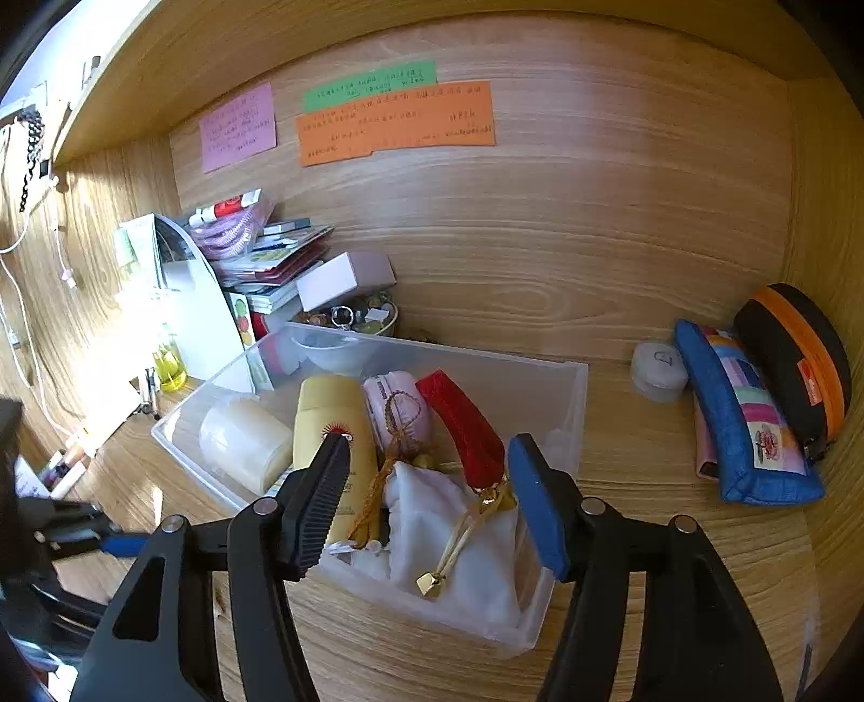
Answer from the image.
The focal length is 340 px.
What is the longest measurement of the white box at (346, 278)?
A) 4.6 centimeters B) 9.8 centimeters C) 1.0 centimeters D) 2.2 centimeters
B
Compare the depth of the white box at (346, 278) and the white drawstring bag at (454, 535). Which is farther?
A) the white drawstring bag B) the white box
B
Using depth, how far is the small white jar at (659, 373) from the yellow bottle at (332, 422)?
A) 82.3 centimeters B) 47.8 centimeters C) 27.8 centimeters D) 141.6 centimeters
C
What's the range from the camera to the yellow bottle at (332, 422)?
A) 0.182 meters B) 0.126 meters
A
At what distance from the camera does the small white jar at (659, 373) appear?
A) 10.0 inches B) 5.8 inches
A
